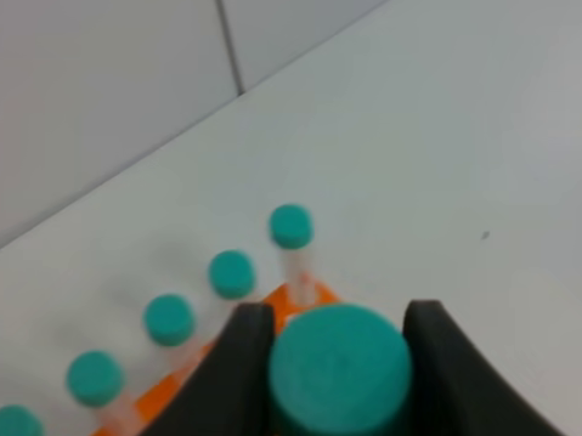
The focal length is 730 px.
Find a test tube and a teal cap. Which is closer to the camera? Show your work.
Test tube: at (170, 320), depth ≈ 35.0 cm
Teal cap: at (340, 364), depth ≈ 9.5 cm
Compare the depths: 9.5 < 35.0
Answer: teal cap
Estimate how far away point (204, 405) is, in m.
0.090
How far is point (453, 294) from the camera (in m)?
0.443
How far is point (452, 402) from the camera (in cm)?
9.1
